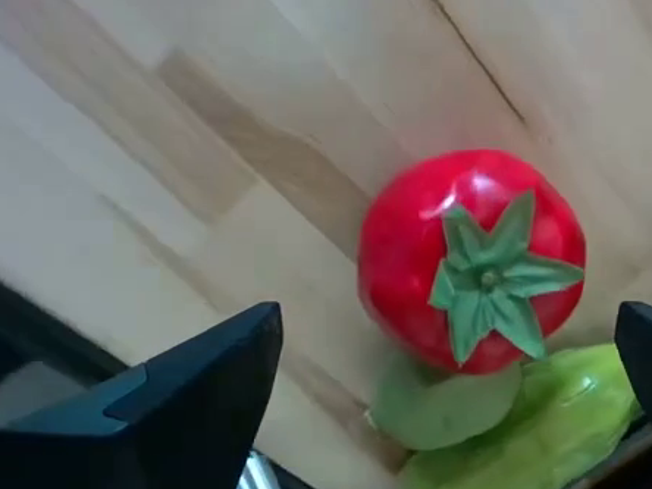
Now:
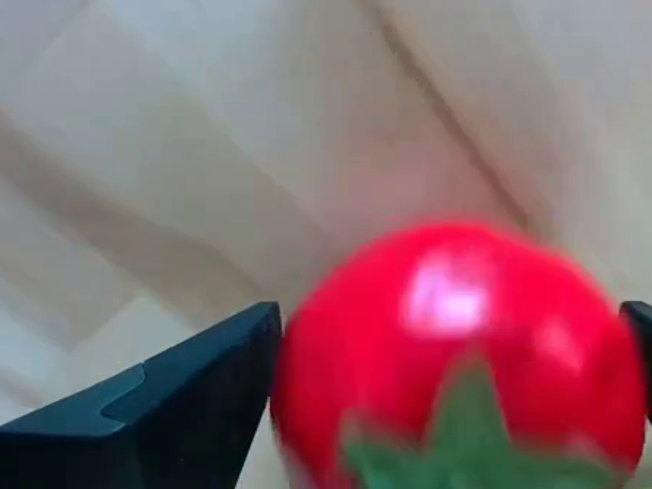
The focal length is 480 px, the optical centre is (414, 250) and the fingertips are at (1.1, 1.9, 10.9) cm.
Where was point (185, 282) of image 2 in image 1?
[290, 170]
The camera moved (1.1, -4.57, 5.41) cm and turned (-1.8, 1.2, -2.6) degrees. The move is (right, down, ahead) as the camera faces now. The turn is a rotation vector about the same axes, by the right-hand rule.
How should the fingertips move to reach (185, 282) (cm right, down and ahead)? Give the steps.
Match in image 1: (290, 170)
Lens distortion: small
With the camera's turn undone = (290, 170) rotated by (1.8, -1.2, 2.6) degrees = (283, 148)
Shift in y = 148 - 282 = -134 px
Pixels from centre = 148 - 250 = -102 px
Depth = (focal length * move down - pixels from centre * move ahead) / shift = (480 * (-4.57) - (-102) * 5.41) / (-134) = (-2193.6 - (-551.82)) / (-134) = -1641.78 / (-134) = 12.3 cm
Right of the camera = (x - centre x) * depth / focal length = (185 - 414) * 12.3 / 480 = -5.9 cm
Down from the camera = (y - centre y) * depth / focal length = (282 - 250) * 12.3 / 480 = 0.8 cm
Offset = (right, down, depth) - fingertips = (-5.9, 0.8, 12.3) - (1.1, 1.9, 10.9) = (-7.0, -1.1, 1.4) cm
Between the fingers? no
